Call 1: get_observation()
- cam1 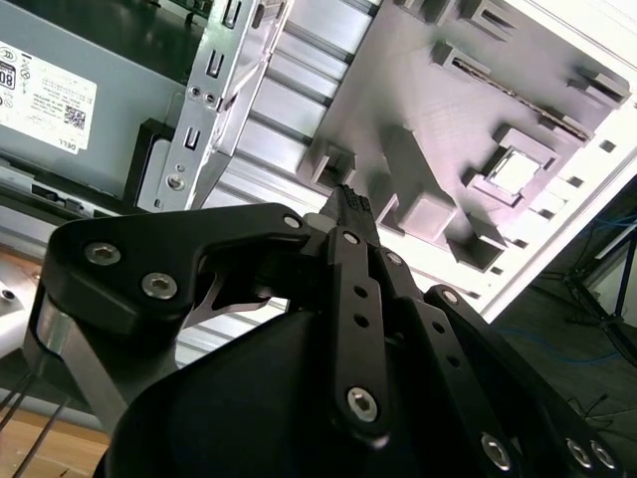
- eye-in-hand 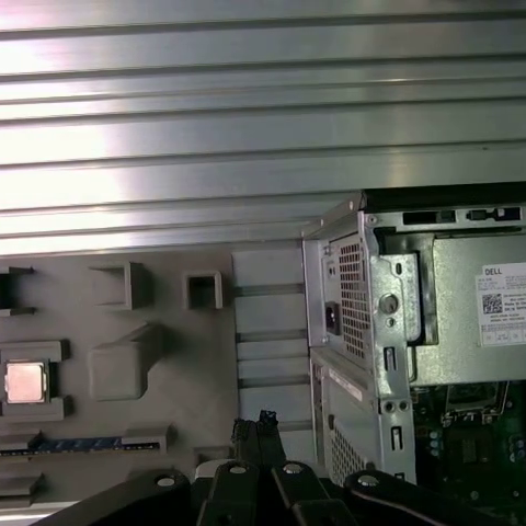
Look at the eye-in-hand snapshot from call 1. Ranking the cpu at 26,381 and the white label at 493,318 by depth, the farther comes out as the cpu.
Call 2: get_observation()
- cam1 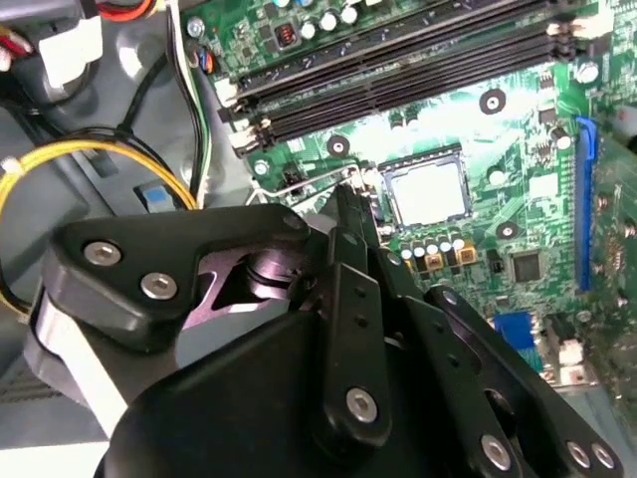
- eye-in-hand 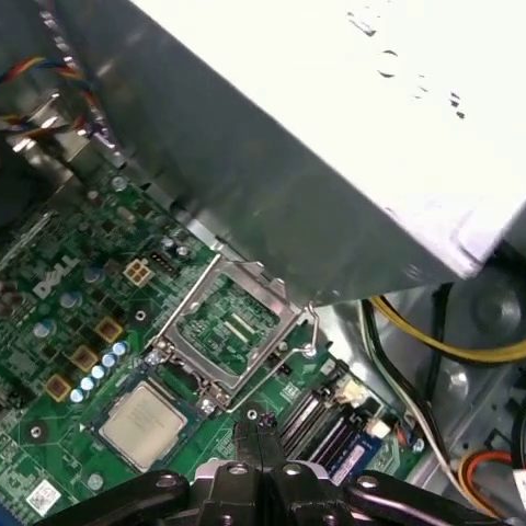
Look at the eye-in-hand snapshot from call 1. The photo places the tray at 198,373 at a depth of 37.2 centimeters.
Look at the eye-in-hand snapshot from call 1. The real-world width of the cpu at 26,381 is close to 3.5 centimeters.
